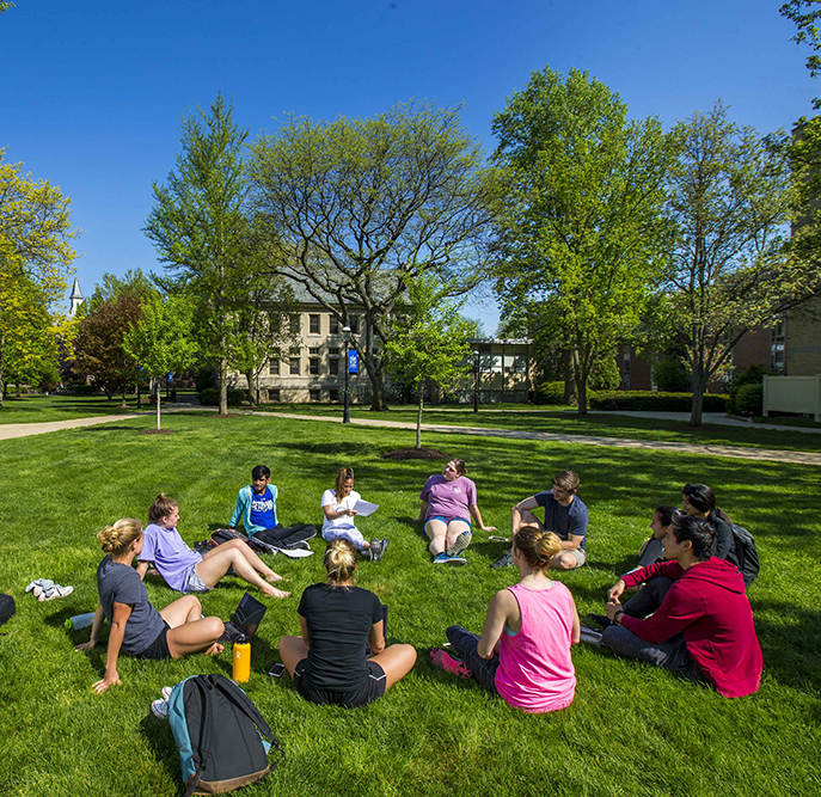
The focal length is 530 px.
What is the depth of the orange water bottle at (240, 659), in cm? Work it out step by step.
Edge pixels: (241, 643), (241, 682)
Physical size ~ 27.2 cm
Size in the image = 682 - 643 = 39 px
Distance = focal length * physical size / size in the image = 530 * 27.2 / 39 = 369.6 cm
